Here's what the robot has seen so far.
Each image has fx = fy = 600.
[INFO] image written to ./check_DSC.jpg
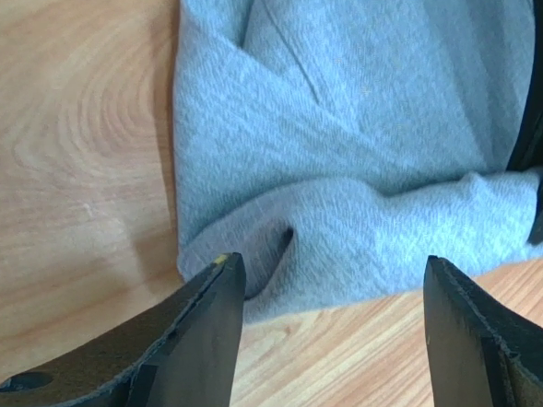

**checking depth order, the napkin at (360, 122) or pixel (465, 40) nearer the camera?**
The nearer one is the napkin at (360, 122).

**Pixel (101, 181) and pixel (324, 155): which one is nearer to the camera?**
Pixel (101, 181) is nearer the lens.

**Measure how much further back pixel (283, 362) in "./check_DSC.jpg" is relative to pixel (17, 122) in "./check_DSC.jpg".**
by 1.6 inches

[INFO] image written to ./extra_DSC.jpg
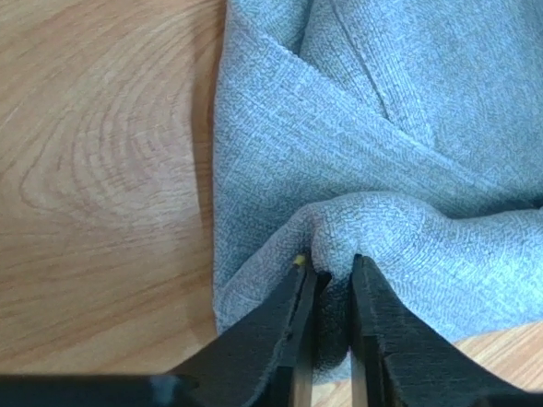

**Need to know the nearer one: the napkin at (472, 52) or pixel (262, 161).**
Pixel (262, 161), I think.

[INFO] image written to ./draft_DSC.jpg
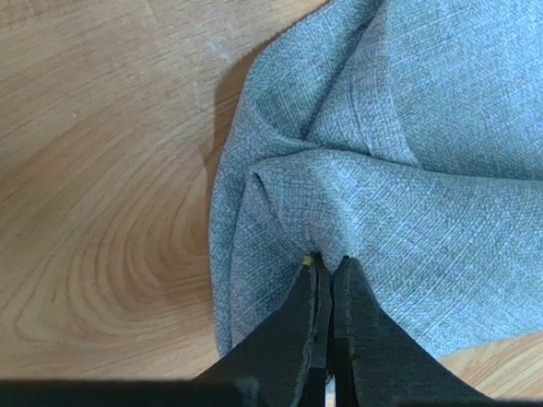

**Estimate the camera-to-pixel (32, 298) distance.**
It's roughly 5.6 inches from the lens.

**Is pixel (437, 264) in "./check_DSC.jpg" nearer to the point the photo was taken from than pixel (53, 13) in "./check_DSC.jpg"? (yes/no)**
yes

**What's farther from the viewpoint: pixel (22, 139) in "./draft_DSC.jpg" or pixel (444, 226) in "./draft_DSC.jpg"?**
Pixel (444, 226) in "./draft_DSC.jpg" is further.

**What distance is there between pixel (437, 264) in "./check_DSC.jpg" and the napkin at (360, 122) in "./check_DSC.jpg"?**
It's about 4.5 inches.

